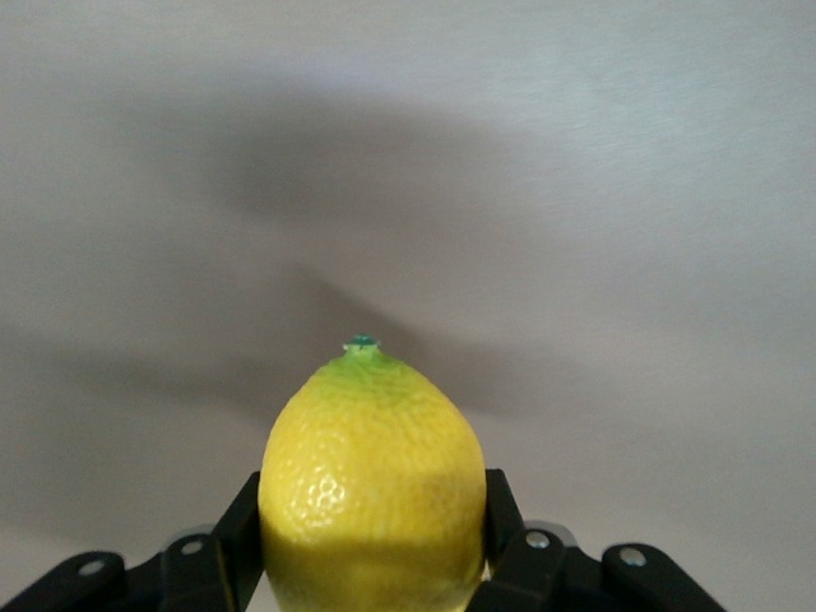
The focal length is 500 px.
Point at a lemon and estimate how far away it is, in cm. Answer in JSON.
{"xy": [372, 487], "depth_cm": 11.6}
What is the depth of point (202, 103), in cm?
18.3
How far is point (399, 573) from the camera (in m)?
0.11
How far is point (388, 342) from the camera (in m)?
0.21
